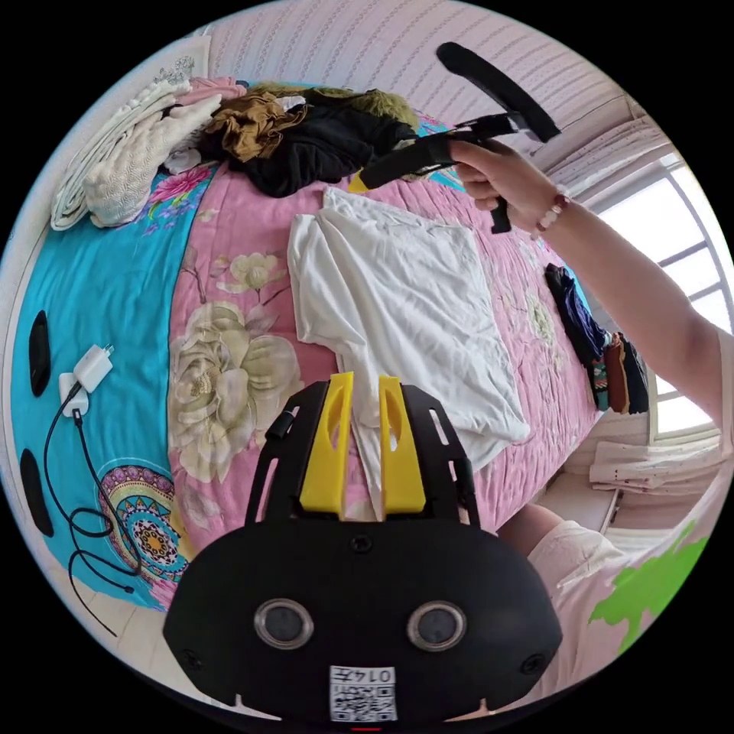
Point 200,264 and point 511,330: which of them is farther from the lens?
point 511,330
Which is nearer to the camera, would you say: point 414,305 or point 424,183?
point 414,305
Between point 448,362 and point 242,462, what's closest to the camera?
point 242,462
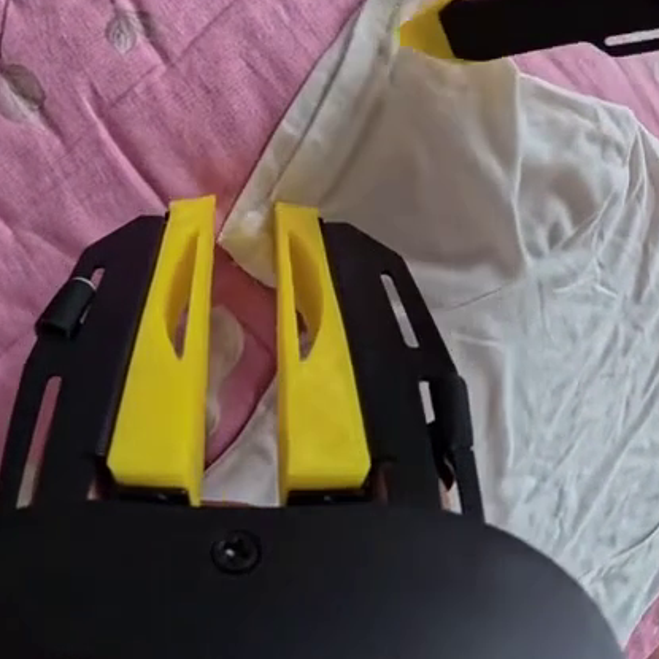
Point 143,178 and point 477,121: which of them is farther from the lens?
point 477,121
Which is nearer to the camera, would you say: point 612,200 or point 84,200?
point 84,200
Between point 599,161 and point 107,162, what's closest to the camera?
point 107,162
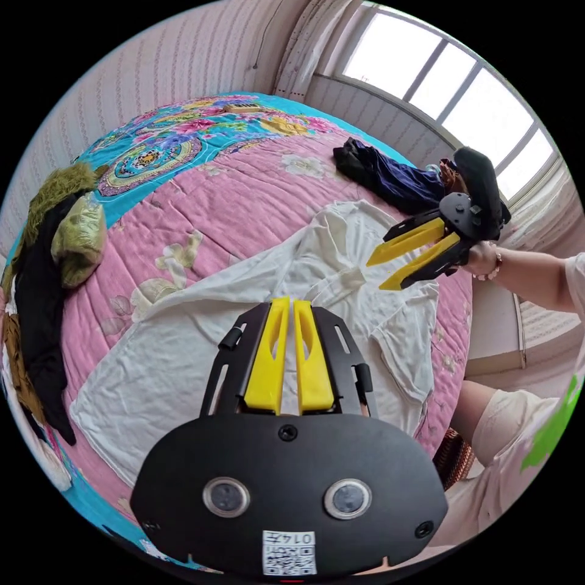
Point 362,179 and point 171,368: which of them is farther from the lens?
point 362,179
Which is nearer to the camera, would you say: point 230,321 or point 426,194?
point 230,321
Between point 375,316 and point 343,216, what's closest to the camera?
point 375,316
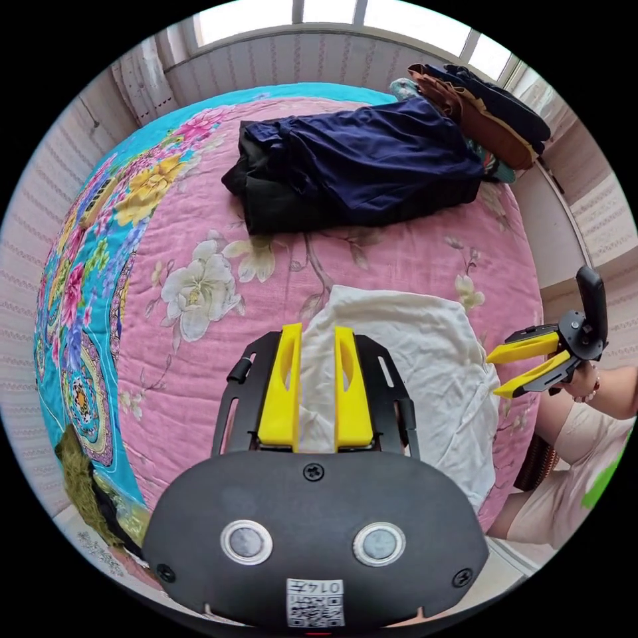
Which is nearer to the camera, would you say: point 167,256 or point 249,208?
point 249,208
